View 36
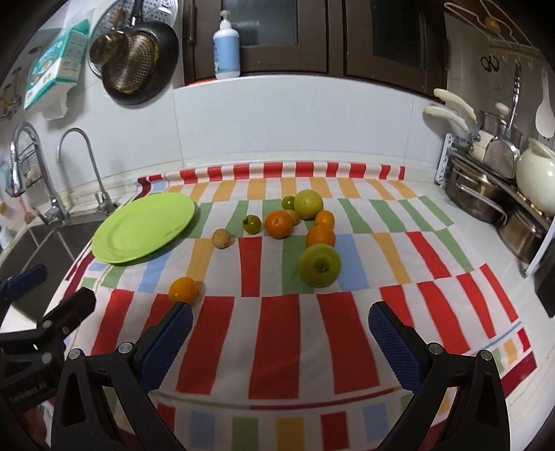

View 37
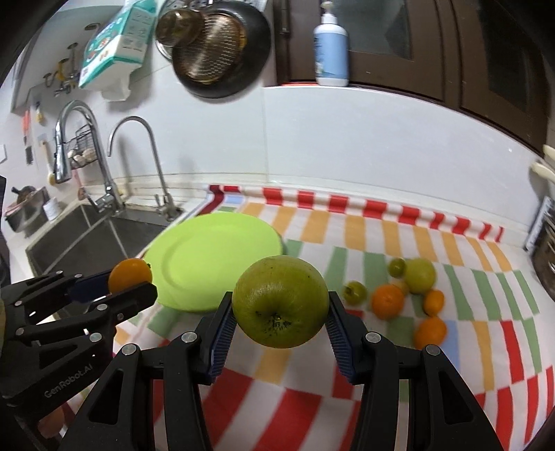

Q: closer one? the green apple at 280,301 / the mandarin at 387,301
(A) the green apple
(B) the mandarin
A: (A)
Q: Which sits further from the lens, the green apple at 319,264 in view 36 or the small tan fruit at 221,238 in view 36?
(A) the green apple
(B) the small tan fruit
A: (B)
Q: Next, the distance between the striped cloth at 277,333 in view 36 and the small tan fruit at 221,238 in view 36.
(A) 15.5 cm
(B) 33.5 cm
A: (A)
